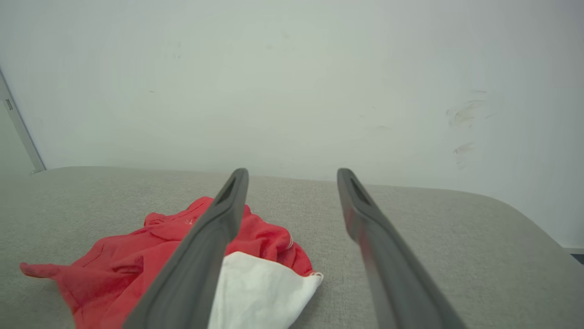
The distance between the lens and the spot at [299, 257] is 258 millimeters.
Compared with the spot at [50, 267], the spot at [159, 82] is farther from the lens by 427 millimeters.
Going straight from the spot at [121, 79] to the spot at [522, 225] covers 992 millimeters.
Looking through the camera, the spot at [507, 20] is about 452 millimeters away.
